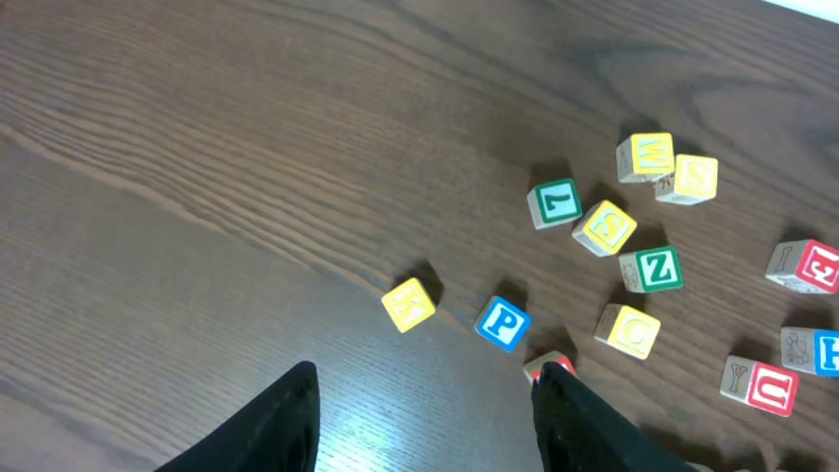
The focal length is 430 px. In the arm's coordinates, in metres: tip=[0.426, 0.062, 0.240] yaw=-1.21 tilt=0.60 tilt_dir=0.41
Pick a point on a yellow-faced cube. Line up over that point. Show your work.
Yellow-faced cube: pixel (409, 306)
Spot straight below the gripper: (430, 323)
Gap right in the image ≈ -0.015 m
Gap up in the image ≈ 0.014 m
Image right, in the arm's axes = (cos(yaw), sin(yaw)) = (cos(-1.21), sin(-1.21)) = (0.353, -0.936)
Image up, in the arm's axes = (-sin(yaw), cos(yaw)) = (0.936, 0.353)
Move = gap right × image right + gap up × image up = -0.015 × (0.353, -0.936) + 0.014 × (0.936, 0.353) = (0.008, 0.019) m
Goal = tip + move = (0.426, 0.062) + (0.008, 0.019) = (0.434, 0.081) m
Length of the move = √(0.008² + 0.019²) = 0.021 m
Lined up before the move (within 0.02 m)? 0.021 ≥ 0.02, so no
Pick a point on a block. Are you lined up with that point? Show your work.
Block: pixel (604, 230)
Spot straight below the gripper: (430, 323)
Gap right in the image ≈ 0.128 m
Gap up in the image ≈ 0.070 m
Image right, in the arm's axes = (cos(yaw), sin(yaw)) = (cos(-1.21), sin(-1.21)) = (0.353, -0.936)
Image up, in the arm's axes = (-sin(yaw), cos(yaw)) = (0.936, 0.353)
Move = gap right × image right + gap up × image up = 0.128 × (0.353, -0.936) + 0.070 × (0.936, 0.353) = (0.111, -0.095) m
Goal = tip + move = (0.426, 0.062) + (0.111, -0.095) = (0.537, -0.033) m
Length of the move = √(0.111² + (-0.095)²) = 0.146 m
Lined up (within 0.02 m)? 0.146 ≥ 0.02, so no
